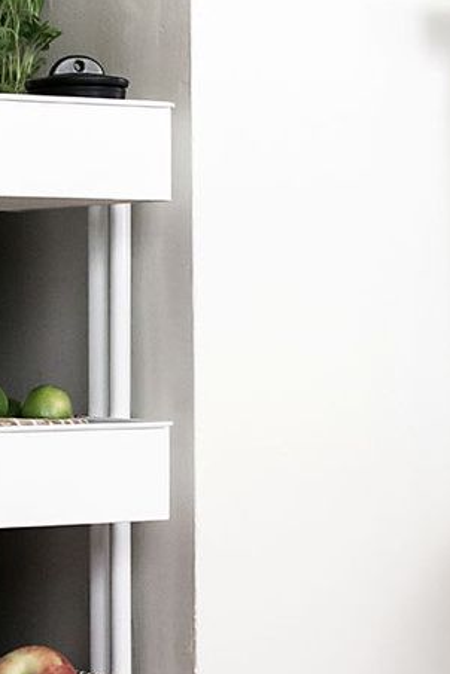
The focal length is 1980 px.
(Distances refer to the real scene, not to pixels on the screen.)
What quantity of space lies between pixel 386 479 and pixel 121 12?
1.91ft

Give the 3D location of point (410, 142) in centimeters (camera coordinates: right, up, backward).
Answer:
(20, 21, -218)

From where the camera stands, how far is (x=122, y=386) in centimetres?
205

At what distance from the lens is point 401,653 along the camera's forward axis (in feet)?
7.06

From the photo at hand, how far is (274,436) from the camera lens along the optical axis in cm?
207

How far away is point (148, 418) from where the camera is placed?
2.09m

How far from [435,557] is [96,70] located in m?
0.65

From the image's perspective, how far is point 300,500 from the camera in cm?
209

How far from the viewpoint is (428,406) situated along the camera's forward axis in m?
2.18

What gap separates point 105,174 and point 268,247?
23 cm

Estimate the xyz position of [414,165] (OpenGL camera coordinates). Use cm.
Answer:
(21, 19, -218)

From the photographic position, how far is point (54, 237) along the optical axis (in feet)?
7.49

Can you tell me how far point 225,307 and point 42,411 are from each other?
22 cm

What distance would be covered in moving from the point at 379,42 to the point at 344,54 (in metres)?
0.05

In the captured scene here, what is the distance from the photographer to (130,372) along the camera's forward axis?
2066 mm

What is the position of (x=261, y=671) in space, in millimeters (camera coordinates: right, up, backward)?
(37, -345, -2056)

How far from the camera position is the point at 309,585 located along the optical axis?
82.2 inches

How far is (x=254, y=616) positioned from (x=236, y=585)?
39mm
